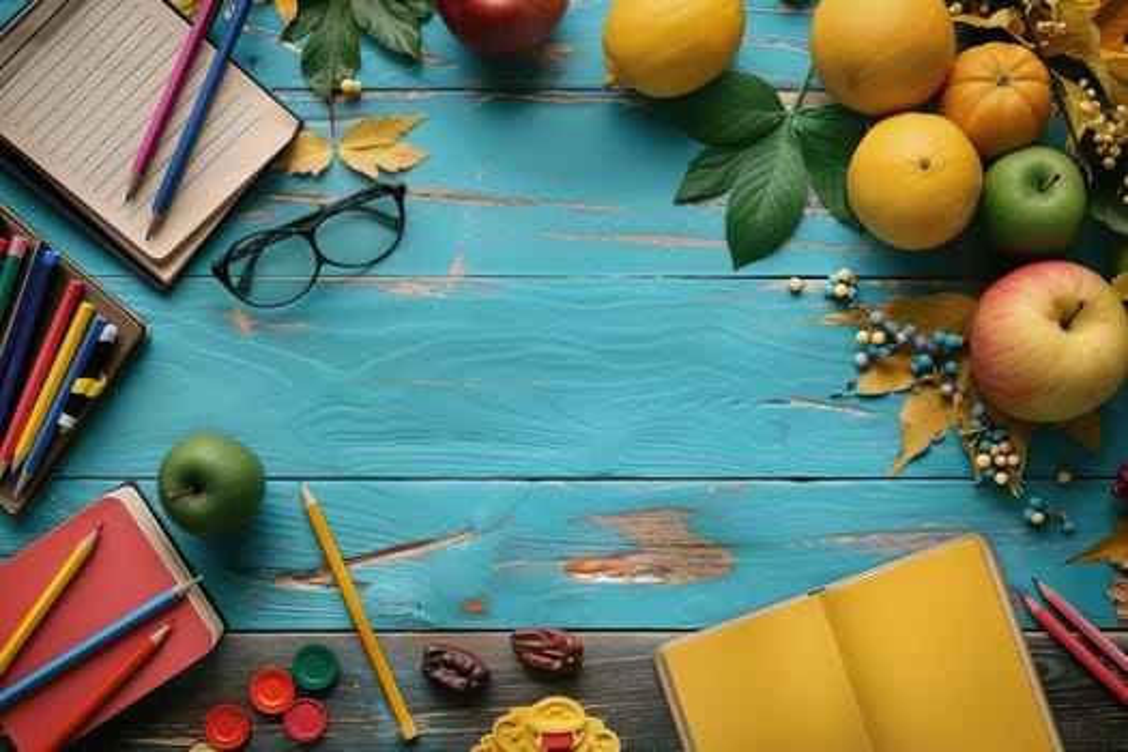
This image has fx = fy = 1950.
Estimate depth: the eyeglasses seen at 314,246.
1.26 m
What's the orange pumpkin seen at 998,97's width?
0.07 m
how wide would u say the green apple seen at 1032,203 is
0.07 m
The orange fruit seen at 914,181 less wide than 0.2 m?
yes
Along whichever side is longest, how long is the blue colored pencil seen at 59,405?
0.13 m
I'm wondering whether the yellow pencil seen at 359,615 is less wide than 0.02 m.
yes
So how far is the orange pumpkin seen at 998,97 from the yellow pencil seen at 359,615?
0.52 m
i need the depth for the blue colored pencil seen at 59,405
1.24 m
